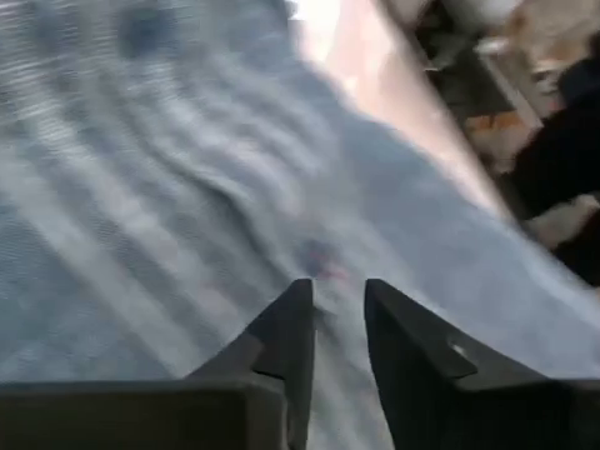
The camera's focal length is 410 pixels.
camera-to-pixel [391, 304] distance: 8.7 cm
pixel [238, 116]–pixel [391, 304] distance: 15.2 cm
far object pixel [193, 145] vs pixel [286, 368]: Pixel [193, 145]
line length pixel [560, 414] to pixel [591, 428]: 0.3 cm
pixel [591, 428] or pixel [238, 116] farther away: Pixel [238, 116]
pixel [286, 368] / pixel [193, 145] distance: 15.1 cm
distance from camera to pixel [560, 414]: 3.6 cm
